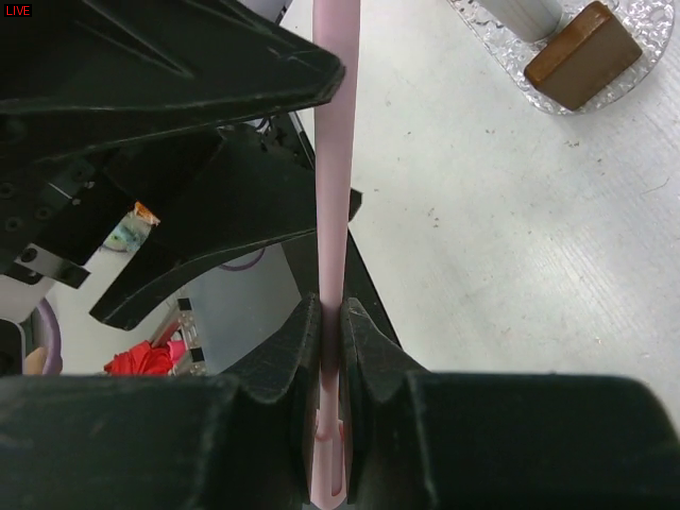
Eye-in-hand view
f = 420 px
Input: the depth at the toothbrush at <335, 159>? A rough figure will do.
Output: Approx. 123 mm
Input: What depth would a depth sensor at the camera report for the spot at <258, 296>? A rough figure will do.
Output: Approx. 715 mm
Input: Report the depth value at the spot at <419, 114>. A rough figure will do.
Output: Approx. 469 mm
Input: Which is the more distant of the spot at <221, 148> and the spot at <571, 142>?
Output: The spot at <571, 142>
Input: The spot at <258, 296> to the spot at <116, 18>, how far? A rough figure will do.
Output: Approx. 629 mm
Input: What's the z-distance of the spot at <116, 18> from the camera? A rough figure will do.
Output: Approx. 106 mm
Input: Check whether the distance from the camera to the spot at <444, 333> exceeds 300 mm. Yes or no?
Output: Yes
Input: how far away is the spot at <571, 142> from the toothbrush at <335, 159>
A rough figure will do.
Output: Approx. 310 mm
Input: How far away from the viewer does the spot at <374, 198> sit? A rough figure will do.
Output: Approx. 522 mm
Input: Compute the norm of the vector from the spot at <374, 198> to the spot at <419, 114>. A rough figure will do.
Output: Approx. 112 mm
